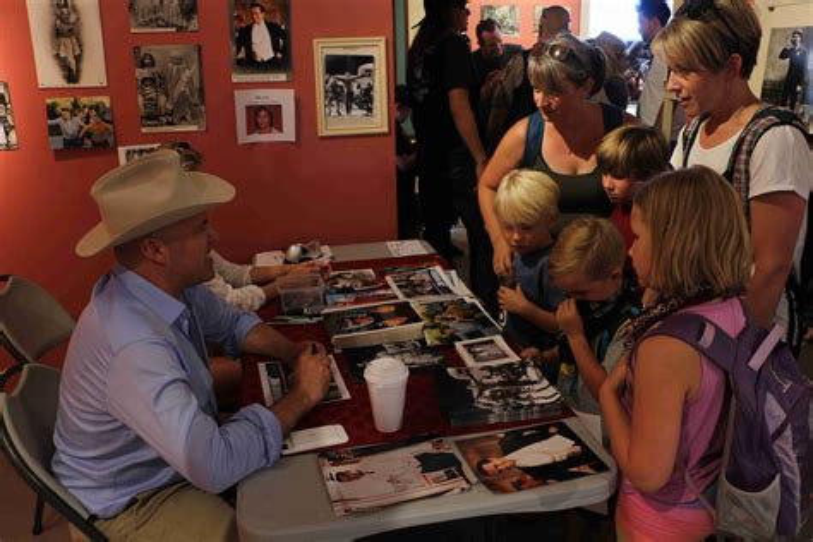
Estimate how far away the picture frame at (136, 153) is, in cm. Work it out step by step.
Endpoints: (116, 150), (161, 145)
True size: about 16.1 cm
Apparent size = sqrt((161 - 116)^2 + (150 - 145)^2) = 45 px
Focal length: about 710 px
Distance = focal length * true size / apparent size = 710 * 16.1 / 45 = 254.0 cm
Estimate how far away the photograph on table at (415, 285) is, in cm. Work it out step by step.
Endpoints: (388, 283), (446, 277)
True size: about 17.7 cm
Apparent size = sqrt((446 - 388)^2 + (283 - 277)^2) = 58 px
Distance = focal length * true size / apparent size = 710 * 17.7 / 58 = 216.7 cm
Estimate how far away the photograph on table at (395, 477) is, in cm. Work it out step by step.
Endpoints: (326, 488), (460, 459)
True size: about 24.0 cm
Apparent size = sqrt((460 - 326)^2 + (488 - 459)^2) = 137 px
Distance = focal length * true size / apparent size = 710 * 24.0 / 137 = 124.4 cm
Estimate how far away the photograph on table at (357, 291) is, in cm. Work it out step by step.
Endpoints: (326, 304), (396, 294)
True size: about 21.6 cm
Apparent size = sqrt((396 - 326)^2 + (304 - 294)^2) = 71 px
Distance = focal length * true size / apparent size = 710 * 21.6 / 71 = 216.0 cm
